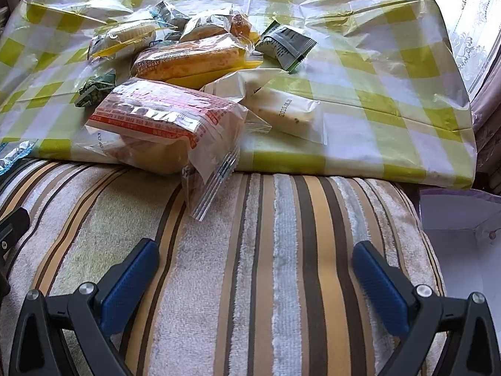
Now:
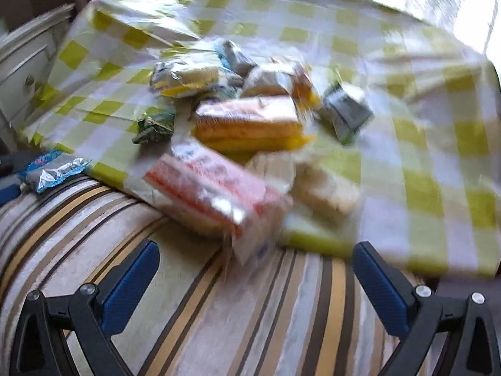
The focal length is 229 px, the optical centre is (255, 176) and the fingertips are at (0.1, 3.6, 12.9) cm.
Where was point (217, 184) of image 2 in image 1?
[163, 102]
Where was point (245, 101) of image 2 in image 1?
[184, 44]
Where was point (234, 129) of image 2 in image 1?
[175, 67]
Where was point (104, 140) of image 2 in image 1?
[48, 119]
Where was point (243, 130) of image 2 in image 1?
[185, 66]
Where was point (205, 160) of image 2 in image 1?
[149, 89]
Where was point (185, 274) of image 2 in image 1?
[147, 221]
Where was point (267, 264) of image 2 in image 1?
[234, 190]
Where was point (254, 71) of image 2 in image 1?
[190, 21]
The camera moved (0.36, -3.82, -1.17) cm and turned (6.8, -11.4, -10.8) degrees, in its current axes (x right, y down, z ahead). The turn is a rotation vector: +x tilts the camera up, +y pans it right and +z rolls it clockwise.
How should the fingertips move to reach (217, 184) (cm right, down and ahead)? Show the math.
Same point in image 1: (163, 102)
Lens distortion: too large to triangulate
Estimated depth: about 14.5 cm
Right of the camera = (x - centre x) * depth / focal length = (217 - 255) * 14.5 / 229 = -2.4 cm
Down from the camera = (y - centre y) * depth / focal length = (184 - 176) * 14.5 / 229 = 0.5 cm
From the fingertips = (right, down, depth) - fingertips = (-2.4, 0.5, 14.5) - (0.1, 3.6, 12.9) = (-2.5, -3.1, 1.6) cm
Between the fingers? no
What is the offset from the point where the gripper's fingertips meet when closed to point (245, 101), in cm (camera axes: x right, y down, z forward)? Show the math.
Same point in image 1: (184, 44)
Lens distortion: too large to triangulate
Estimated depth: about 23.0 cm
Right of the camera: about -1.1 cm
Down from the camera: about -7.8 cm
From the fingertips = (right, down, depth) - fingertips = (-1.1, -7.8, 23.0) - (0.1, 3.6, 12.9) = (-1.2, -11.4, 10.1) cm
Between the fingers? no
